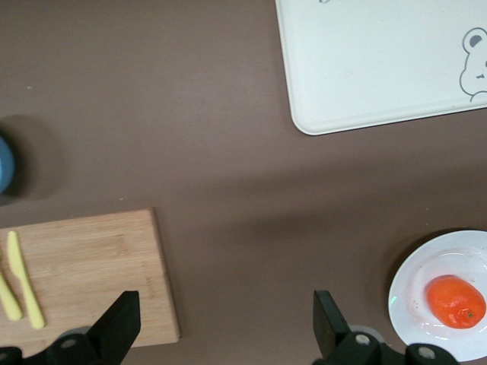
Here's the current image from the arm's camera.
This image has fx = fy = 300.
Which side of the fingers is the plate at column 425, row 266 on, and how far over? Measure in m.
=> I'd say 0.299 meters to the right.
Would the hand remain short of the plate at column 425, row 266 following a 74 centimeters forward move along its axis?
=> nope
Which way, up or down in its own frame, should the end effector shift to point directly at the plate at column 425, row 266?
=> Move down.
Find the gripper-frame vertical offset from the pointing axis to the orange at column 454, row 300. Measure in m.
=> Go 0.130 meters down.
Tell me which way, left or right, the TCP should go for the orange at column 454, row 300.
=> Right, judging by the image.
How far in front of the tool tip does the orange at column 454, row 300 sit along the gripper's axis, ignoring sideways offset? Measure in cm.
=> Roughly 25.6 centimeters.
